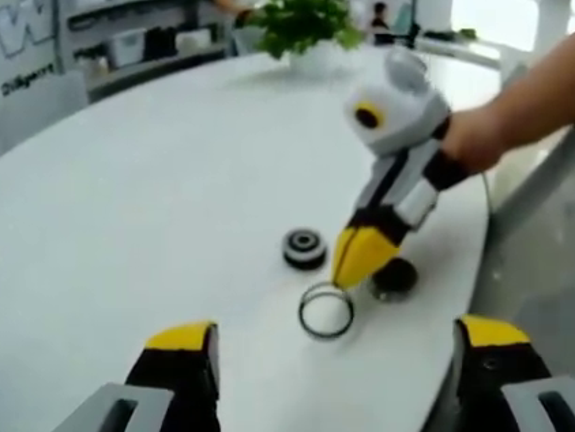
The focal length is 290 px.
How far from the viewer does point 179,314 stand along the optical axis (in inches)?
9.41

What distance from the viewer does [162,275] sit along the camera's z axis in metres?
0.273

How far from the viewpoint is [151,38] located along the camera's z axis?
72.02 inches

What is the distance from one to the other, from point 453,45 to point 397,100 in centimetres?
361.8

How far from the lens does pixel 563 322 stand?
0.458 feet

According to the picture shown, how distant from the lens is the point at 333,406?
0.173m

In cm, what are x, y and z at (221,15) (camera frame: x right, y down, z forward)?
(-76.0, -200.6, 240.6)

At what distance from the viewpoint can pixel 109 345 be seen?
0.208 m

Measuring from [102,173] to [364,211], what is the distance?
0.454 m

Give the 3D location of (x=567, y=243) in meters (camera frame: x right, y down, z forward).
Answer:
(0.253, 0.034, 0.173)

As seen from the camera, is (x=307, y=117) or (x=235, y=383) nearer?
(x=235, y=383)

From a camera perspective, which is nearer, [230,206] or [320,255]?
[320,255]

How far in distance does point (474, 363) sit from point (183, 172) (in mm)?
434

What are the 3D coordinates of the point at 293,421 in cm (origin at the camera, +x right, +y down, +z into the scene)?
(-0.2, 14.4, 16.6)

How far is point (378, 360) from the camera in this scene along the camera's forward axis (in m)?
0.197

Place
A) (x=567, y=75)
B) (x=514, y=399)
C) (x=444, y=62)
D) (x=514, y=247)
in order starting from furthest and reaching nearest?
(x=444, y=62) > (x=514, y=247) > (x=567, y=75) > (x=514, y=399)

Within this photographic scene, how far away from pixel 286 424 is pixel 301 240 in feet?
0.551

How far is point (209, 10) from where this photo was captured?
2293mm

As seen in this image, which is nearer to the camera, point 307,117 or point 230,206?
point 230,206

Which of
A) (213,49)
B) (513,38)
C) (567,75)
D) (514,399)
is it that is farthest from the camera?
(513,38)

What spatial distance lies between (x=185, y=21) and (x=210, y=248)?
9.310ft

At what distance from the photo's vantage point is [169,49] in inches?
76.91

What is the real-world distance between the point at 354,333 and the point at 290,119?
18.05 inches
